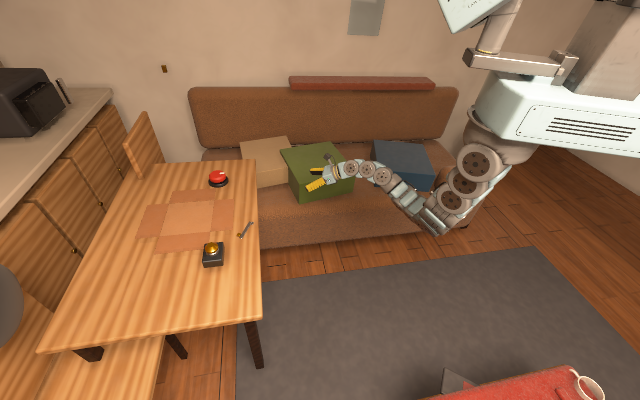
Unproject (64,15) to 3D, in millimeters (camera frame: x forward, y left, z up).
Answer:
(1673, 1568, 1133)

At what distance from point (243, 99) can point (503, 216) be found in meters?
2.539

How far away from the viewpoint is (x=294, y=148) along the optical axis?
2054mm

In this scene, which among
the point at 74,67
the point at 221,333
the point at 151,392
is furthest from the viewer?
the point at 74,67

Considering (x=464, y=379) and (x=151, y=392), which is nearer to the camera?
(x=151, y=392)

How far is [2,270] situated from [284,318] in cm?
126.9

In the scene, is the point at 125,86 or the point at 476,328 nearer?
the point at 476,328

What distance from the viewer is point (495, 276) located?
6.708 feet

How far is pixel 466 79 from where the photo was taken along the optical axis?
8.179ft

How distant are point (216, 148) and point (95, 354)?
1778 mm

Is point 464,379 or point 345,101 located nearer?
point 464,379

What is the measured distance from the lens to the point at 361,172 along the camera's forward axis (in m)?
1.131

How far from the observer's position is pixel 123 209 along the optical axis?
4.405 ft

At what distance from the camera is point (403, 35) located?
213.3 cm

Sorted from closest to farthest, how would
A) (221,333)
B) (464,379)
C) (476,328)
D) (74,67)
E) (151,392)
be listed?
(151,392), (464,379), (221,333), (476,328), (74,67)

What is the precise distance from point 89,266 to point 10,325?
0.360m

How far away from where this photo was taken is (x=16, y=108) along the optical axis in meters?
1.353

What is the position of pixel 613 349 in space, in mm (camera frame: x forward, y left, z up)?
(1703, -1834, -934)

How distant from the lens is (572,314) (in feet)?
6.101

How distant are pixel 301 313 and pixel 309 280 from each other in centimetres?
24.1

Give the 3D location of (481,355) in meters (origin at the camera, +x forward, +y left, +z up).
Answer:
(1.621, -0.961, -0.925)

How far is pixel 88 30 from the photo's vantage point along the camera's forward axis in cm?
174.3

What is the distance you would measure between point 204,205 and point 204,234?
202 mm
